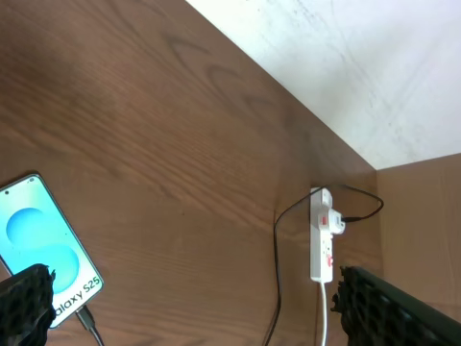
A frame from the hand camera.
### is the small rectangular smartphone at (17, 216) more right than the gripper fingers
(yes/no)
No.

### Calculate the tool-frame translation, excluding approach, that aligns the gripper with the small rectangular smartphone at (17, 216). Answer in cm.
17.2 cm left and 9.9 cm down.

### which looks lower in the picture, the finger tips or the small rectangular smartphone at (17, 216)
The finger tips.

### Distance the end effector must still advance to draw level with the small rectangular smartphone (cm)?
Approximately 18.2 cm.

